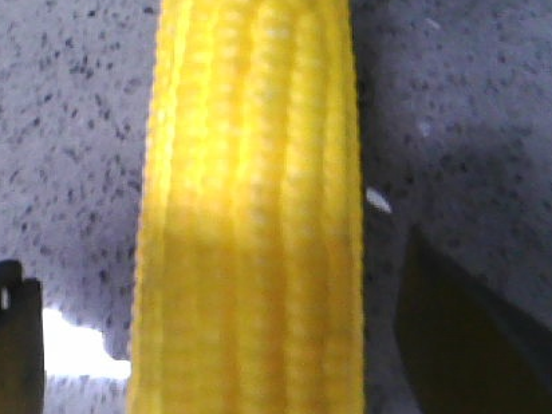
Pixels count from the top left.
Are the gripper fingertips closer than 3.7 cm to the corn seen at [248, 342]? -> yes
